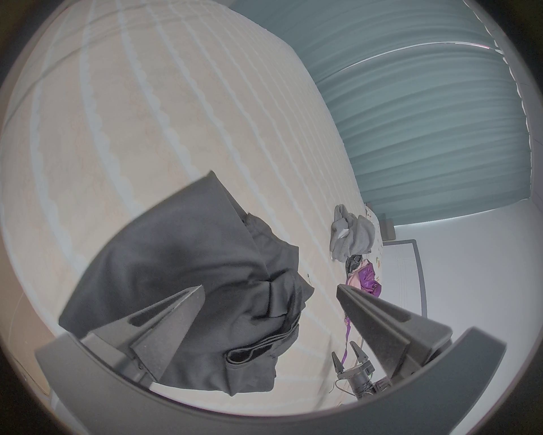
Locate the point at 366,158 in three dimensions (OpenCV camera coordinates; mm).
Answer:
(926, -582, 1215)

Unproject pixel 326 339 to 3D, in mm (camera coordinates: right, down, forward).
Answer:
(171, 375, 353)

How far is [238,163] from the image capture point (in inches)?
8.38

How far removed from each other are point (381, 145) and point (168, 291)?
1646 mm

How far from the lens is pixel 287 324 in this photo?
0.628ft

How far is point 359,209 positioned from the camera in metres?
0.96

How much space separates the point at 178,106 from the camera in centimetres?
14.7

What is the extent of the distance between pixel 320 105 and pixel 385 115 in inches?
29.78

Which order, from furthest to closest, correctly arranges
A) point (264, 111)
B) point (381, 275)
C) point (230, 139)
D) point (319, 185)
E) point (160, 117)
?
point (381, 275) → point (319, 185) → point (264, 111) → point (230, 139) → point (160, 117)

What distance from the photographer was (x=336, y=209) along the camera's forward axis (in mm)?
509

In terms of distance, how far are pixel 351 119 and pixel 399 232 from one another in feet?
4.20

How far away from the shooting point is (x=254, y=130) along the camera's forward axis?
25.0 cm

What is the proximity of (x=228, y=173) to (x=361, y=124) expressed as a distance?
1.47m

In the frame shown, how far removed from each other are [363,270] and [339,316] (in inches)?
8.12

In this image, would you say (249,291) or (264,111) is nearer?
(249,291)

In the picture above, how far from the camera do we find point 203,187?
15.6 cm

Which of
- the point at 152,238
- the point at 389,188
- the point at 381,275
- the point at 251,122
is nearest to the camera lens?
the point at 152,238

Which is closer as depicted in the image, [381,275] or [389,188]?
[381,275]

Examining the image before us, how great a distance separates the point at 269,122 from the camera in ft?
0.95

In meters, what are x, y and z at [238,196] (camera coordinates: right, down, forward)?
(-0.046, -0.031, 0.206)

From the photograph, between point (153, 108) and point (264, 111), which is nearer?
point (153, 108)

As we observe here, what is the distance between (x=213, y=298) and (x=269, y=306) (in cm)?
8.6

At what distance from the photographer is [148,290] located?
97 millimetres
